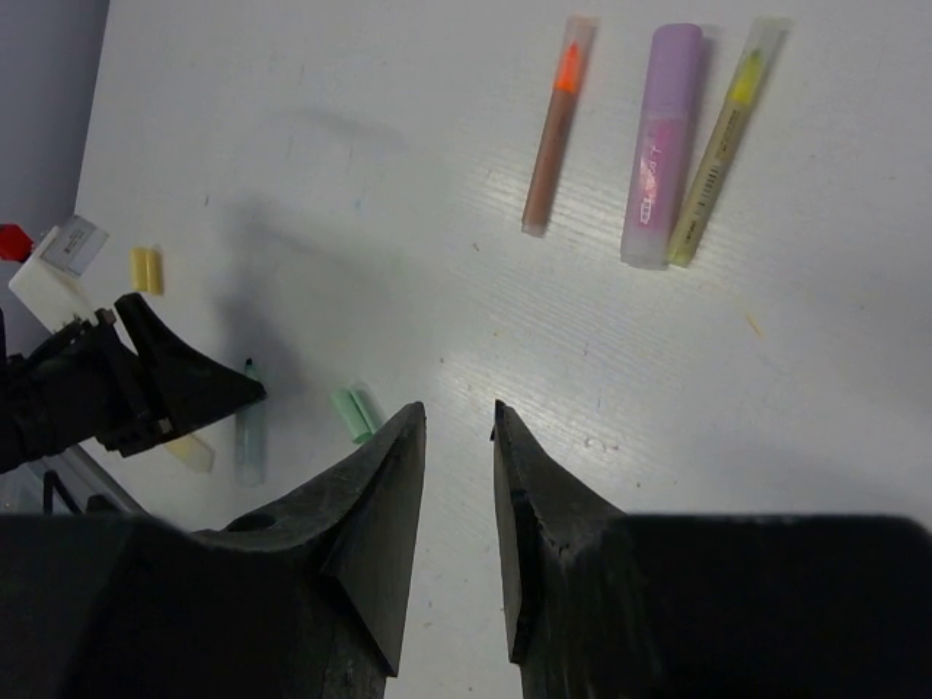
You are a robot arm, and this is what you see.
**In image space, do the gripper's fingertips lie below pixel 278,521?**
no

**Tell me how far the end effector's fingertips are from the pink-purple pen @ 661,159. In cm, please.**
20.0 centimeters

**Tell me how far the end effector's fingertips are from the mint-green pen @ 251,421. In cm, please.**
37.2 centimeters

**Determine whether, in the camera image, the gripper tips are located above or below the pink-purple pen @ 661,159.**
below

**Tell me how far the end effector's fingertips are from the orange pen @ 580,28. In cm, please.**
26.0 centimeters

